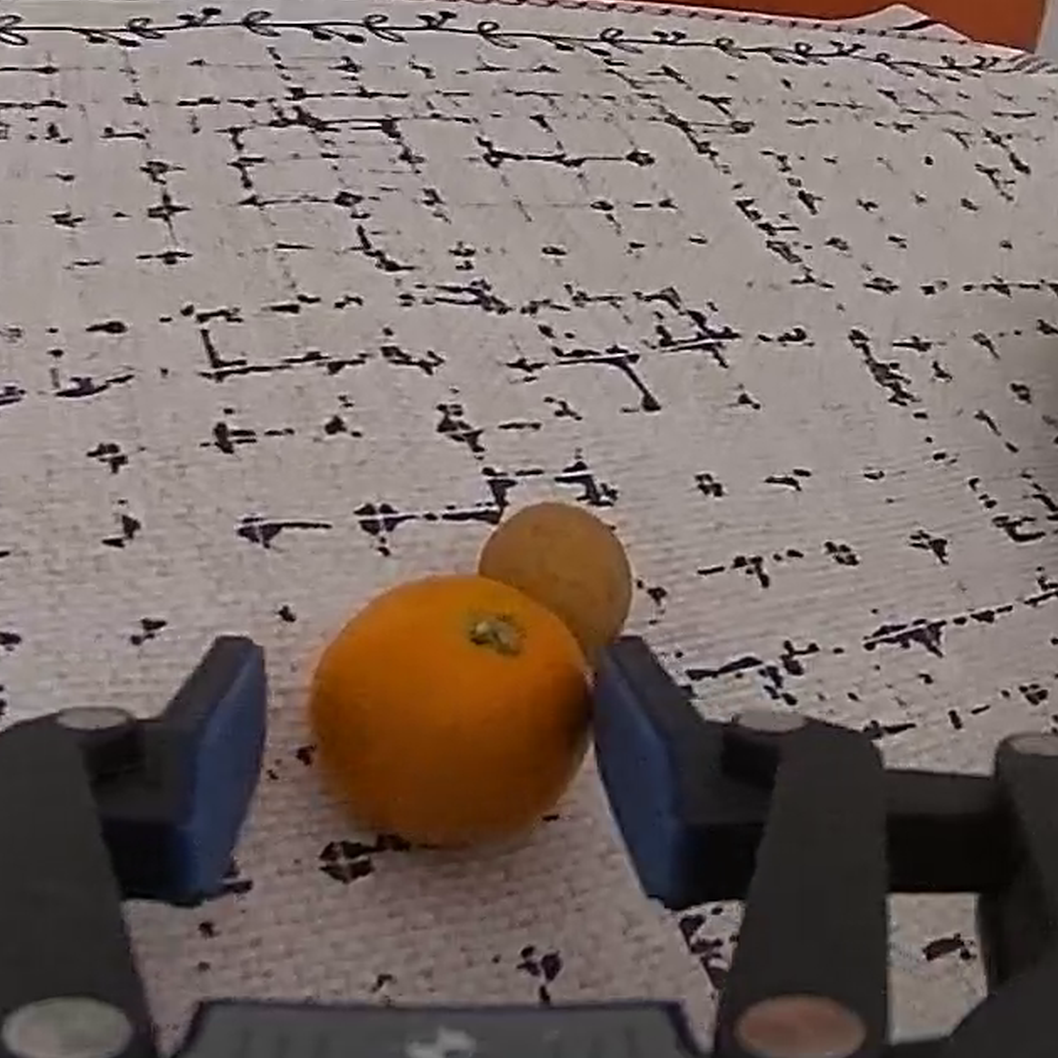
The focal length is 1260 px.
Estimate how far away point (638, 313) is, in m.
0.28
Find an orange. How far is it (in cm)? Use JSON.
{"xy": [453, 692], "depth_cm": 15.6}
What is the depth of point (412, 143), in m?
0.33
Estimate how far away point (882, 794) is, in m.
0.09
